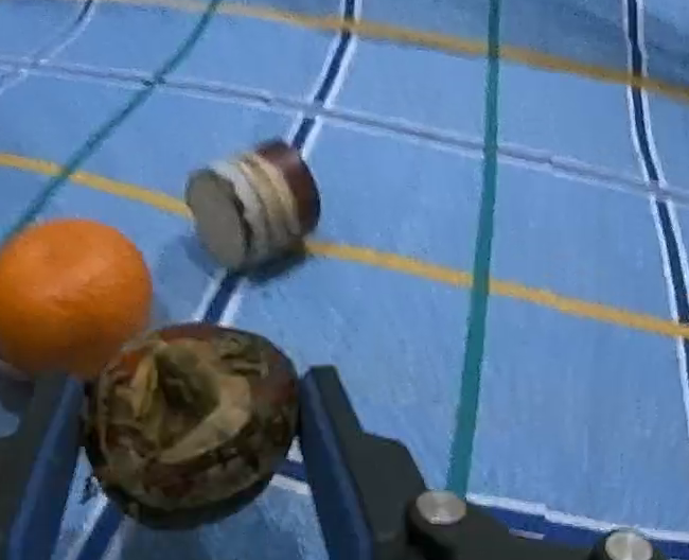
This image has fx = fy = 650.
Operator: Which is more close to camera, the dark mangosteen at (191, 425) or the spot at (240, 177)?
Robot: dark mangosteen at (191, 425)
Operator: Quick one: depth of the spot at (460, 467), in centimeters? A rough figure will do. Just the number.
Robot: 16
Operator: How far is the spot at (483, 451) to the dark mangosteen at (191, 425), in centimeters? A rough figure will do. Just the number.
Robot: 9
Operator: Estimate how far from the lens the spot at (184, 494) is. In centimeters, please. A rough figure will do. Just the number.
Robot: 10
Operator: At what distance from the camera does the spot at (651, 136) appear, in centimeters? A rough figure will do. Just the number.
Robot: 28
